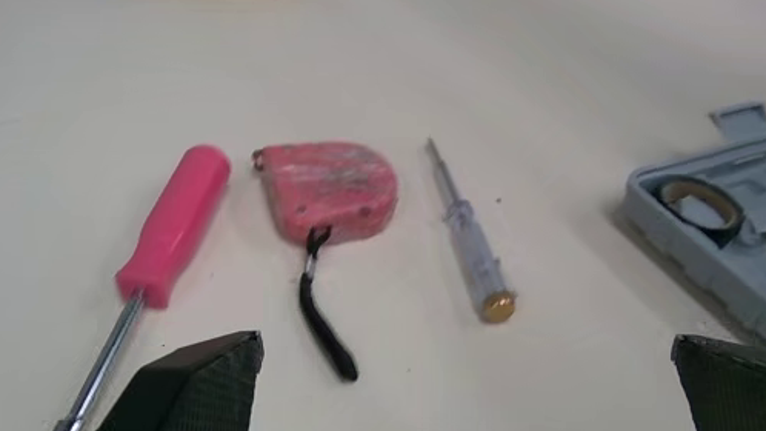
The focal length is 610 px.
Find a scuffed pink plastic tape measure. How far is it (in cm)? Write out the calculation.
Location: (173, 231)
Edge pixels: (152, 214), (201, 239)
Apparent size = sqrt((201 - 152)**2 + (239 - 214)**2) = 55 px
Actual size ~ 2.0 cm
Distance from the camera = focal length * actual size / apparent size = 610 * 2.0 / 55 = 22.2 cm
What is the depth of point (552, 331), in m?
0.232
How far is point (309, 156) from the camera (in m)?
0.271
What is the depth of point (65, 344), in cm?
19.9
